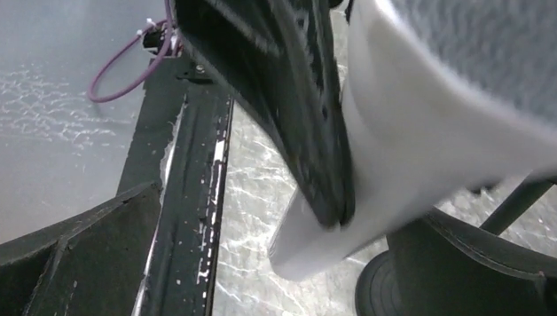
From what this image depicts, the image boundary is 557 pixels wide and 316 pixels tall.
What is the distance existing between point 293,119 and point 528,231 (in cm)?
44.5

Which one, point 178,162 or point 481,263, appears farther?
point 178,162

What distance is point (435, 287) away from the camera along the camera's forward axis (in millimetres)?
94

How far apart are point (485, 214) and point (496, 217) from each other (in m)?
0.24

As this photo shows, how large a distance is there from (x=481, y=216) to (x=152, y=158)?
391mm

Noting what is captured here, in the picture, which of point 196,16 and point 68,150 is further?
point 68,150

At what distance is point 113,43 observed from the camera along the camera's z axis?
23.34 inches

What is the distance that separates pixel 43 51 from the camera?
0.58 meters

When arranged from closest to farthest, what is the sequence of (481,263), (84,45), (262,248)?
(481,263), (262,248), (84,45)

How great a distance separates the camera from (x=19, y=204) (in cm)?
43.5

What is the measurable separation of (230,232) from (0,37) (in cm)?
50.5

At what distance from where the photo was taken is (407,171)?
6.6 centimetres

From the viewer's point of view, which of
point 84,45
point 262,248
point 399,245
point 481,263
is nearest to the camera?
point 481,263

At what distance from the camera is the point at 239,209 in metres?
0.44

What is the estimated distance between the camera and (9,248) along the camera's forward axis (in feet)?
0.28

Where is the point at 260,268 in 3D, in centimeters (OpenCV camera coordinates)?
(-1.9, 11.3, 40.1)

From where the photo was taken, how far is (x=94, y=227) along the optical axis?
99 mm

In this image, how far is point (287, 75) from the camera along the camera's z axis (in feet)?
0.27

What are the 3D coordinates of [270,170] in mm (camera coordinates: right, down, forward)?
(-10, 15, 467)

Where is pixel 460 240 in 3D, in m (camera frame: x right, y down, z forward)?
(0.042, 0.019, 0.089)

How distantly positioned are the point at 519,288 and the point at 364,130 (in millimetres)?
35

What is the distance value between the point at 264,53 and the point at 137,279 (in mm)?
85
